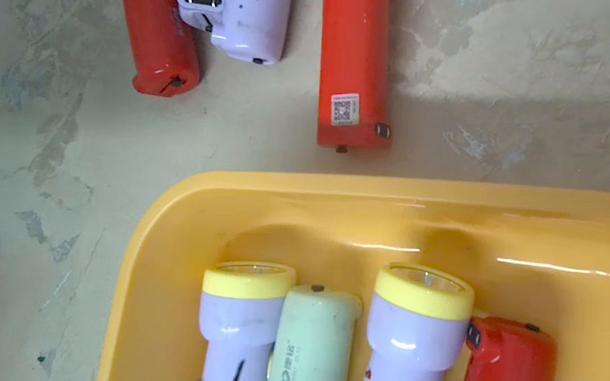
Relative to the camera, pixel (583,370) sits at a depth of 19 cm.
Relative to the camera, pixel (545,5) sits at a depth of 21 cm.
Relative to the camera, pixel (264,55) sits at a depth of 29 cm.
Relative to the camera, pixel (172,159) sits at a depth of 35 cm.
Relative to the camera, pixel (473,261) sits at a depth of 22 cm.
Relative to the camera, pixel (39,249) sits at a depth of 42 cm.
